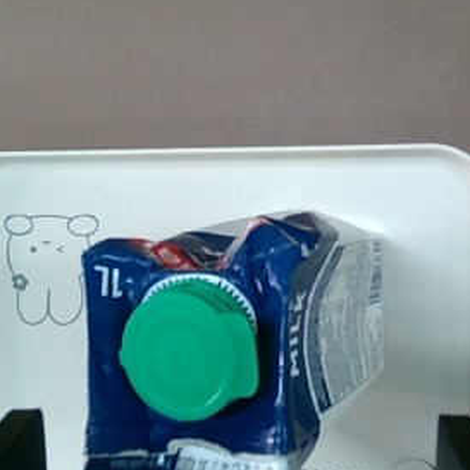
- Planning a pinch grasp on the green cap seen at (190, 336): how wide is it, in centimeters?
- 3.3 centimeters.
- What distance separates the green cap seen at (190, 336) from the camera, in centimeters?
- 15.3 centimeters.
